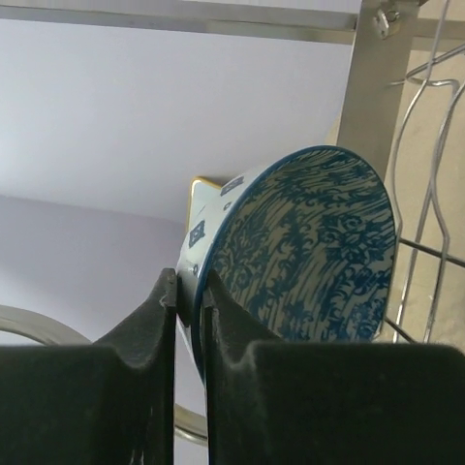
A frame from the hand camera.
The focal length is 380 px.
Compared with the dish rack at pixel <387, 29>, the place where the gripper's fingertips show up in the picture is lower.
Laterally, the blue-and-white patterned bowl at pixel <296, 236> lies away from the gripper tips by 5 cm to the right.
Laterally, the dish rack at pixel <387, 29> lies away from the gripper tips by 10 cm to the right.
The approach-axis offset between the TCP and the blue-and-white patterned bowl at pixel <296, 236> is 3 cm.
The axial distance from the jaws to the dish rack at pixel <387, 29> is 12 cm.
